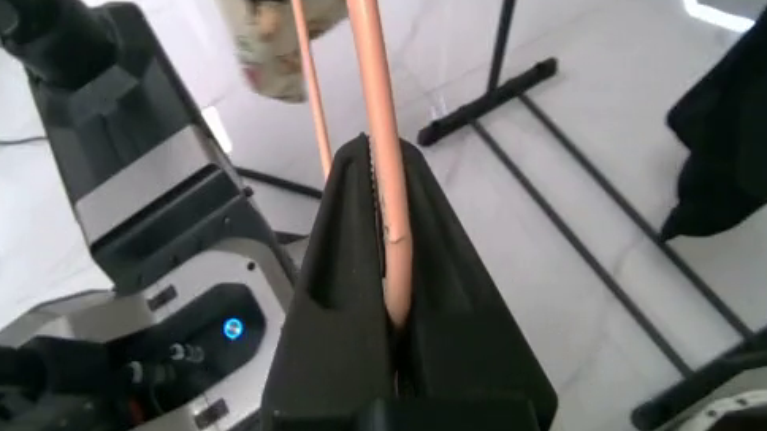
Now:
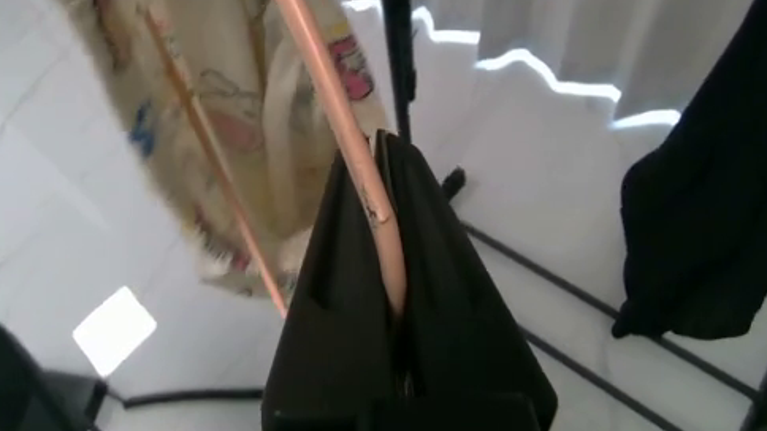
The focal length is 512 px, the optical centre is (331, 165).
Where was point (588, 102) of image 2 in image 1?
[719, 33]
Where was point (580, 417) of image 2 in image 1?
[576, 299]
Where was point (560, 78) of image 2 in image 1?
[700, 0]
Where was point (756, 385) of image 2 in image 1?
[755, 329]
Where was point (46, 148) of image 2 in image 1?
out of view
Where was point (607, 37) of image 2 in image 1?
out of view
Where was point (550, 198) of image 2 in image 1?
[633, 113]
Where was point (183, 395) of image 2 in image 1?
[245, 172]
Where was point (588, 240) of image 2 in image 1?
[654, 161]
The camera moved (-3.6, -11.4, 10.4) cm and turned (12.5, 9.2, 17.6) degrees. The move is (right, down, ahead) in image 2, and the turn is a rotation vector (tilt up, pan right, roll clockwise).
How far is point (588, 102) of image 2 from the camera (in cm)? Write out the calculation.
Match in image 1: (719, 33)
Lens distortion: too large to triangulate
Depth ~ 137.3 cm
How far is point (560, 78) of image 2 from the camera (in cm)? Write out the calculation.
Match in image 1: (700, 0)
Lens distortion: too large to triangulate
Depth ~ 141.3 cm
